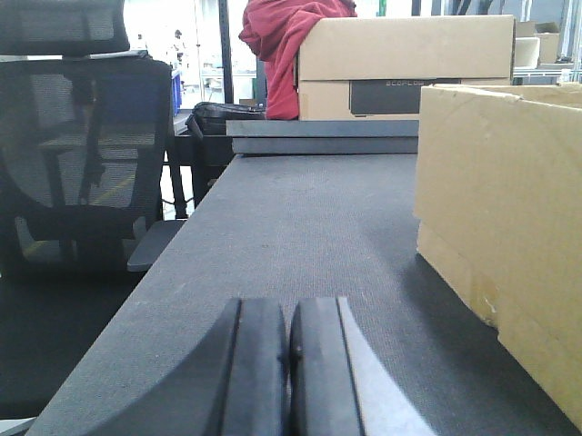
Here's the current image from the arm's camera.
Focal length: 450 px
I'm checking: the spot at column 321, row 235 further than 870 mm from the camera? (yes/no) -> no
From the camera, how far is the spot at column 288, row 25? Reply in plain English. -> In this image, the depth of the spot at column 288, row 25 is roughly 1084 mm.
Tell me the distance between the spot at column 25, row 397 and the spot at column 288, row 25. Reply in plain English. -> The vector from the spot at column 25, row 397 to the spot at column 288, row 25 has a length of 949 mm.
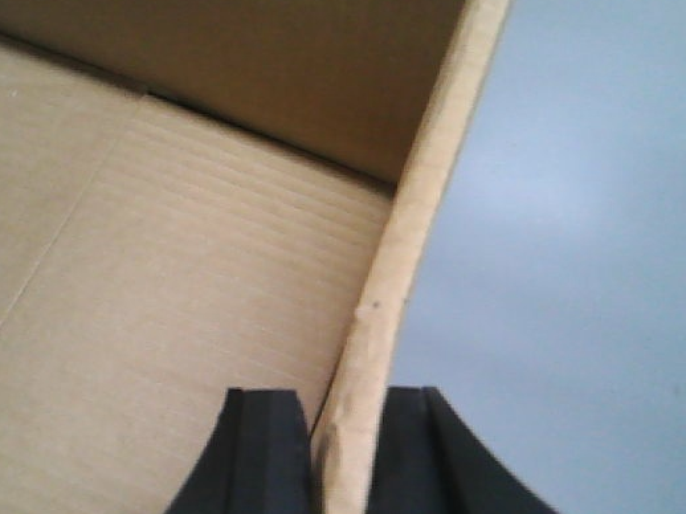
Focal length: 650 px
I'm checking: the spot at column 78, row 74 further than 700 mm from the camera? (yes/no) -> no
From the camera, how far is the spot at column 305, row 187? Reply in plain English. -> In this image, the depth of the spot at column 305, row 187 is roughly 327 mm.
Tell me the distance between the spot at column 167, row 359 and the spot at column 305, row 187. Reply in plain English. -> The vector from the spot at column 167, row 359 to the spot at column 305, row 187 has a length of 107 mm.
